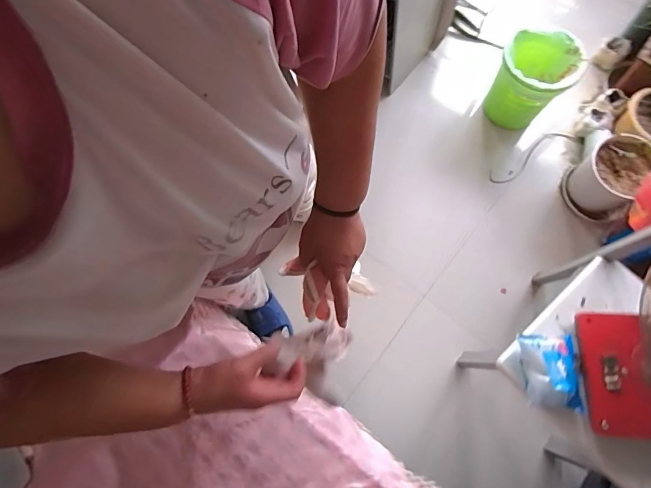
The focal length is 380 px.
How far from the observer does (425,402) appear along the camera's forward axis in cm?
129.6

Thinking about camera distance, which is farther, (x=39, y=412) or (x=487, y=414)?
(x=487, y=414)

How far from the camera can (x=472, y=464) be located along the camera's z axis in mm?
1212

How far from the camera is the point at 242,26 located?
0.565ft

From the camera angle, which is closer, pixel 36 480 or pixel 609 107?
pixel 36 480

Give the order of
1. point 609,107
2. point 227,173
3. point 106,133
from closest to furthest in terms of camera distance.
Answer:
point 106,133 < point 227,173 < point 609,107

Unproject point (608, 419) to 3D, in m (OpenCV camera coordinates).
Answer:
(0.563, 0.349, 0.754)

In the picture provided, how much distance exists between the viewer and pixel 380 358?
52.64 inches

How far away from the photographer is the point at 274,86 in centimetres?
22.2

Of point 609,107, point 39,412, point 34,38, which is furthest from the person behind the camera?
point 609,107

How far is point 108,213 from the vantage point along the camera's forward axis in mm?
209

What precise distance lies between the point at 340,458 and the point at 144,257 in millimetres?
668

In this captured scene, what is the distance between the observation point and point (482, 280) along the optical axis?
1342 mm

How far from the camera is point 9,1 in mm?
128

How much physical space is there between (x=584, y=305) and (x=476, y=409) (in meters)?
0.60

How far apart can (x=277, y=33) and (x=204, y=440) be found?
2.599 feet

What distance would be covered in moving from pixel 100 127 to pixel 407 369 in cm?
131.4

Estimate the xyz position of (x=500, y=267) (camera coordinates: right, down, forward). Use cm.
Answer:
(62.1, 8.1, 133.7)

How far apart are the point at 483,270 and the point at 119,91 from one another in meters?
1.37

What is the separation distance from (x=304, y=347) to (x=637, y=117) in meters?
1.45

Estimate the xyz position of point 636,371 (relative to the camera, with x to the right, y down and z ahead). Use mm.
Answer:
(643, 262, 778)

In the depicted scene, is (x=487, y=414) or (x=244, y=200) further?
(x=487, y=414)

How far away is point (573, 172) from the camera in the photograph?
130.2 cm
